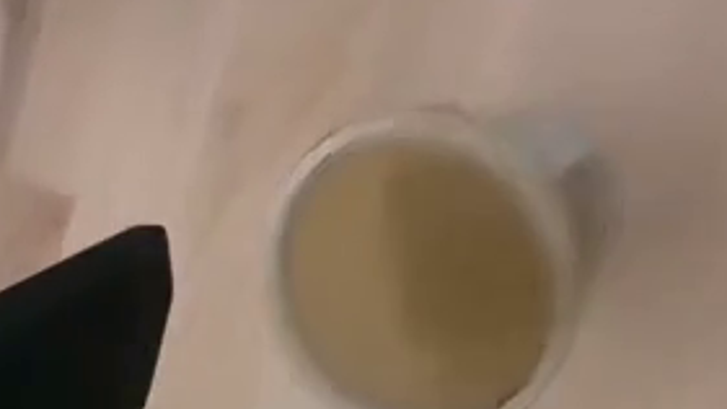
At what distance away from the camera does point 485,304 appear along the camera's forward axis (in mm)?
146

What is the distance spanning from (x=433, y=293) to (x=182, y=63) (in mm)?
171

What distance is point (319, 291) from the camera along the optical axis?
0.515 feet

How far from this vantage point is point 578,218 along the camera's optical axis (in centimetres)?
24.7

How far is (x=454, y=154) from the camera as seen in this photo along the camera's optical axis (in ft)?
0.476

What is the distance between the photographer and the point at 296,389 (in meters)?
0.286

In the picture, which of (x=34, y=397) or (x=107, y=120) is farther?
(x=107, y=120)

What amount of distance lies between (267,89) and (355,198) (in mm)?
134

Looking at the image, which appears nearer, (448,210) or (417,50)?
(448,210)

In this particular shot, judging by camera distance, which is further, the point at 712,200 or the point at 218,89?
the point at 218,89

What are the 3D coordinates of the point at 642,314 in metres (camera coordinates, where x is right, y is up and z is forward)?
(0.080, -0.031, 0.244)

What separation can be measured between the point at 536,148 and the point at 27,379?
19.3 cm

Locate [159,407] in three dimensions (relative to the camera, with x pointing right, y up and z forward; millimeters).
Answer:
(-72, -71, 306)

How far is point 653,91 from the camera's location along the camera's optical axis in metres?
0.236

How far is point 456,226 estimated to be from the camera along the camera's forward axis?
0.147 metres

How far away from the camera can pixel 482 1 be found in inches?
9.83

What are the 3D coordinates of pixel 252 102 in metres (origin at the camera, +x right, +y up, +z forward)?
(-0.037, 0.035, 0.281)

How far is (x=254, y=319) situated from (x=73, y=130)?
9.7 centimetres

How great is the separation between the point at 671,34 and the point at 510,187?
0.388 feet

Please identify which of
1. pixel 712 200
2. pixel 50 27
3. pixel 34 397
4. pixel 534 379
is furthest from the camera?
pixel 50 27

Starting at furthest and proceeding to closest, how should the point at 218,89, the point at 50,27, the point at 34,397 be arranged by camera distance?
the point at 50,27
the point at 218,89
the point at 34,397

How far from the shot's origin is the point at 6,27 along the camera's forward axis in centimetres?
31.4

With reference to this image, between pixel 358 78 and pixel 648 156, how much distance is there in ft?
0.301
